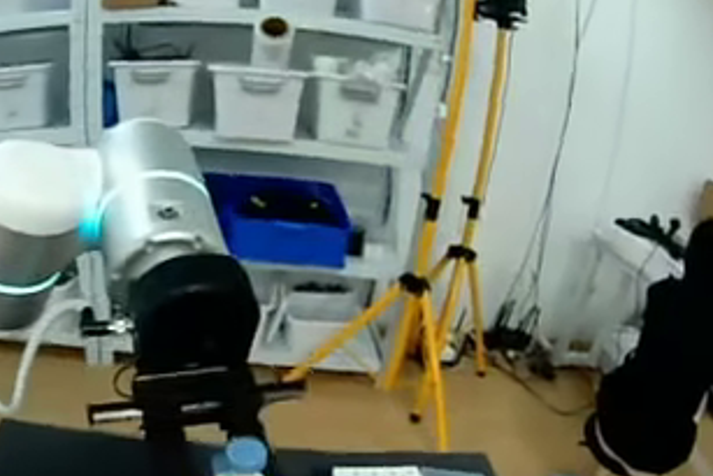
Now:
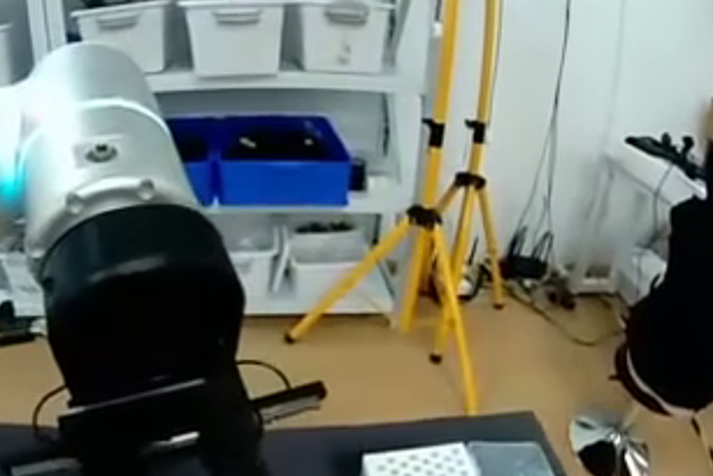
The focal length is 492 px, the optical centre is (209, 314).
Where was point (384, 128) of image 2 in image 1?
[385, 199]
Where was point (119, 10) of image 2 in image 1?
[153, 65]
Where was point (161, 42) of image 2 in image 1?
[187, 101]
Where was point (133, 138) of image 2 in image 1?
[189, 204]
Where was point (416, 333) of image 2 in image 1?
[399, 393]
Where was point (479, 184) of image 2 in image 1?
[470, 257]
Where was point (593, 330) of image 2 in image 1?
[570, 401]
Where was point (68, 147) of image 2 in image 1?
[143, 205]
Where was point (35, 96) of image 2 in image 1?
[113, 158]
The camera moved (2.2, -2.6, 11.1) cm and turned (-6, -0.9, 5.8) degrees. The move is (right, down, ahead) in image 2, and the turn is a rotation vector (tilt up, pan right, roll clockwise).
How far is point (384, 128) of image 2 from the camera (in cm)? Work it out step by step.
Same point in image 1: (385, 199)
Lens distortion: too large to triangulate
Estimated depth ~ 187.6 cm
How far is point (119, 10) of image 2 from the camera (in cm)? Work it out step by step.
Same point in image 1: (153, 65)
Lens distortion: too large to triangulate
Estimated depth ~ 123.5 cm
